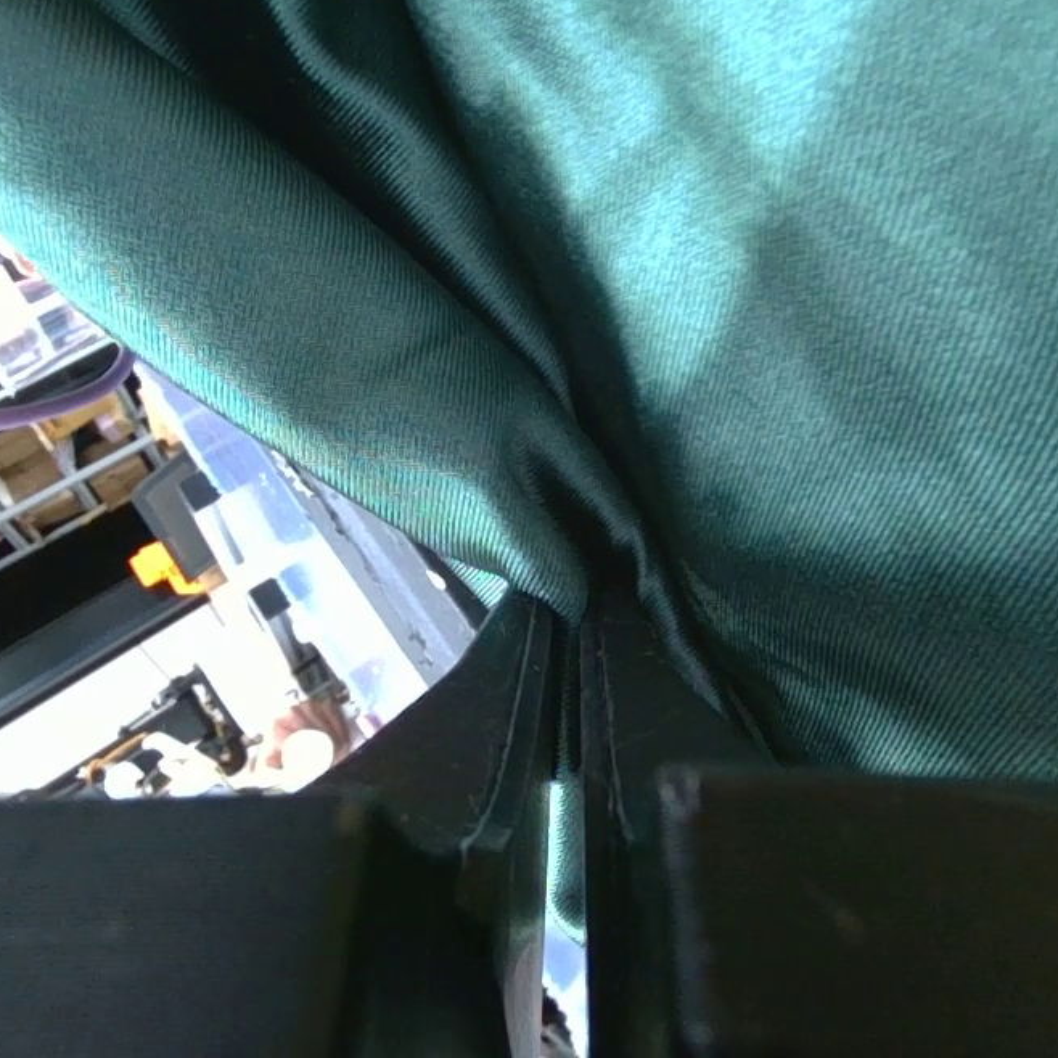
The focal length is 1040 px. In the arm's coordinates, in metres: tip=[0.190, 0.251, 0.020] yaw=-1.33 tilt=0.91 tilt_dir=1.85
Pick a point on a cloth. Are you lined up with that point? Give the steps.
Cloth: at (798, 256)
Going straight down, the gripper lands at: (611, 562)
Error right in the picture: about 0.022 m
Error up in the picture: about 0.072 m
Picture right, in the arm's axes = (cos(yaw), sin(yaw)) = (cos(-1.33), sin(-1.33)) = (0.238, -0.971)
Picture up, in the arm's axes = (-sin(yaw), cos(yaw)) = (0.971, 0.238)
Move = error right * picture right + error up * picture up = 0.022 * (0.238, -0.971) + 0.072 * (0.971, 0.238) = (0.075, -0.004) m
New position = tip + move = (0.190, 0.251) + (0.075, -0.004) = (0.265, 0.247) m
Length of the move = sqrt(0.075^2 + (-0.004)^2) = 0.075 m
Lined up (within 0.02 m)? 0.075 >= 0.02, so no
